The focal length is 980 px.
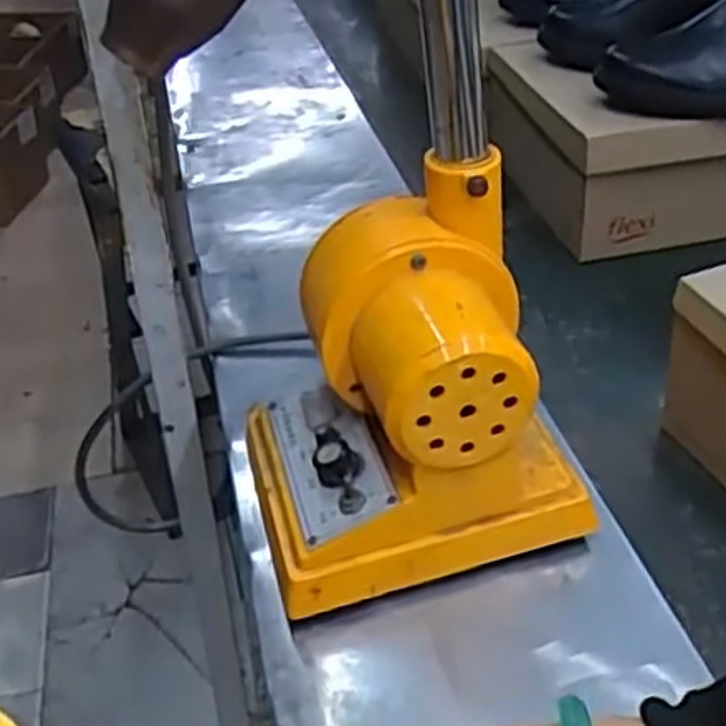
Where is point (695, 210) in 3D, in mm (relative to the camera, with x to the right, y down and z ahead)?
(316, -144, 911)

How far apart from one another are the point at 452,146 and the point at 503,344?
12.2 centimetres

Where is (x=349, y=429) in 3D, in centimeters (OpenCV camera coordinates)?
(-0.8, 4.1, 62.5)

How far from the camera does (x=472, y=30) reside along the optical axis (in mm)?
549

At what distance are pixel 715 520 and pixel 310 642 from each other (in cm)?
27.6

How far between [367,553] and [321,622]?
55 mm

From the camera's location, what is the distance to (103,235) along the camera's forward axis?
1420 millimetres

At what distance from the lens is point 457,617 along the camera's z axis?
1.993 ft

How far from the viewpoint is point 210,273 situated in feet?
3.05

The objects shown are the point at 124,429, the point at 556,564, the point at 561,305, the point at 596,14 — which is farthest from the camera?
the point at 124,429

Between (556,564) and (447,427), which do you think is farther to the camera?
(556,564)

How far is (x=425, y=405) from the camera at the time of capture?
1.721 feet

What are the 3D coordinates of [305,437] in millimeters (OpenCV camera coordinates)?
(-37, 47, 641)

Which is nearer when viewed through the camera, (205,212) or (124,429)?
(205,212)

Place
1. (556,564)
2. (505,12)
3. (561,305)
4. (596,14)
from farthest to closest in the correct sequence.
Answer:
(505,12) → (596,14) → (561,305) → (556,564)

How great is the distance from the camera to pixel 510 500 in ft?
1.93

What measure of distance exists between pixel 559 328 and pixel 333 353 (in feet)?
0.99

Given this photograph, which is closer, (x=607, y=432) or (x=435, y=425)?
(x=435, y=425)

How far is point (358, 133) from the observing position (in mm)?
1168

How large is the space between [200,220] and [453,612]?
53.8 cm

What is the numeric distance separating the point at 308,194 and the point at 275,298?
22.1 centimetres

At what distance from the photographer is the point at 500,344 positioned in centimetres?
52.3

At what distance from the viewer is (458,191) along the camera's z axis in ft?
1.85
